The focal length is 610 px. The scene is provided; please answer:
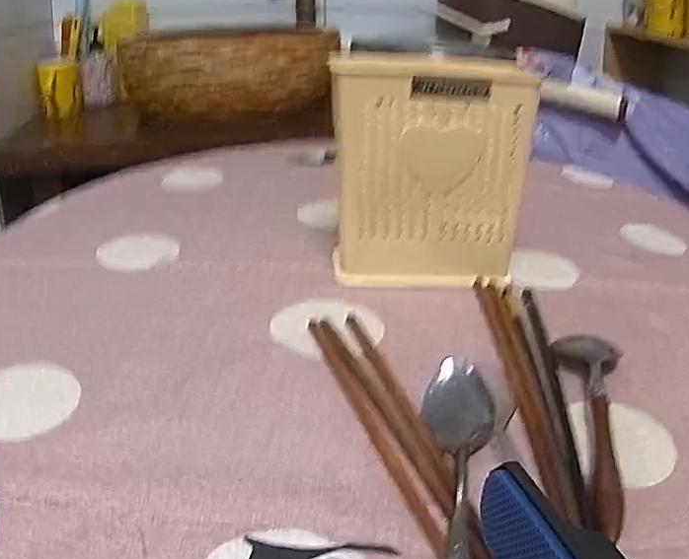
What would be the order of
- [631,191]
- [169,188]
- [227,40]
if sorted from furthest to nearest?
[227,40], [631,191], [169,188]

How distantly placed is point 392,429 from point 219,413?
0.287 feet

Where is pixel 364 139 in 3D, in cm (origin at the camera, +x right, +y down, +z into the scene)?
(1.5, -9.1, 38.9)

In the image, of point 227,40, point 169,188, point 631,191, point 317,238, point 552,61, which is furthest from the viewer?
point 552,61

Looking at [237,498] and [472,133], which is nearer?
[237,498]

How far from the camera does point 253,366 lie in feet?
1.111

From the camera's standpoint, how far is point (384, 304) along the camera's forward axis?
41.2cm

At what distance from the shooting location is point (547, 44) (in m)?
1.080

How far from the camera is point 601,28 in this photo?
1.317 m

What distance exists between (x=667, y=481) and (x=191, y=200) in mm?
496

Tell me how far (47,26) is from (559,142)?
1.023 m

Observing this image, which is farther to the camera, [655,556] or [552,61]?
[552,61]

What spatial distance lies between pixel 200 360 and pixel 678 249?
46.2 cm

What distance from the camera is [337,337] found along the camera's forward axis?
36.5 centimetres

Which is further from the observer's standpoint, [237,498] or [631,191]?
[631,191]

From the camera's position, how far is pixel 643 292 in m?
0.446

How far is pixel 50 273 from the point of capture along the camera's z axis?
433 mm

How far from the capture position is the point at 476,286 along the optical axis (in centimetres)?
43.4

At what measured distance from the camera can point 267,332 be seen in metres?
0.372

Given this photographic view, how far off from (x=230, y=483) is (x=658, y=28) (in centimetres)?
136.1

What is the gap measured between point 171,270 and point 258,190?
0.657ft

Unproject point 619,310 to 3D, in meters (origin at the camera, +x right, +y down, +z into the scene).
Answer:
(0.206, 0.021, 0.418)

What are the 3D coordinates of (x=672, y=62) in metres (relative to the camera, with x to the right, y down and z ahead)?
(0.847, -0.538, 1.297)
